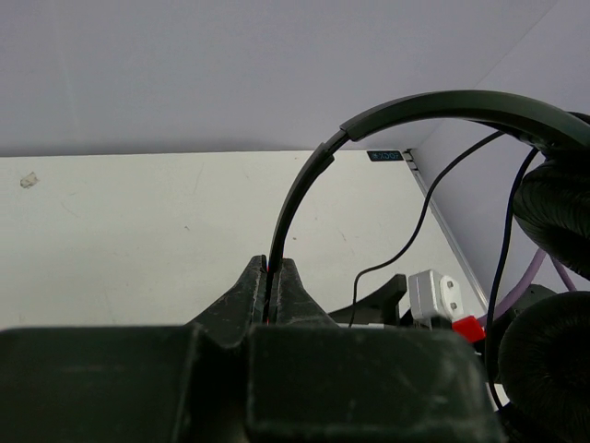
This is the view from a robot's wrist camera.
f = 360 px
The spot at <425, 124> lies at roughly 0.909 m from the camera.
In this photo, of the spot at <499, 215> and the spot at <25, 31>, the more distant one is the spot at <499, 215>.
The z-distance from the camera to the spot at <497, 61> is 0.770 m.
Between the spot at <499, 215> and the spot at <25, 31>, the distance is 0.912 m.
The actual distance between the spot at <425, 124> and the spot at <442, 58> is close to 0.213 m.
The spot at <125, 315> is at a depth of 0.549 m.
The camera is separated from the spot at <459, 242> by 0.906 m.
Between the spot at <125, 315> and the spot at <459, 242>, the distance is 0.773 m.
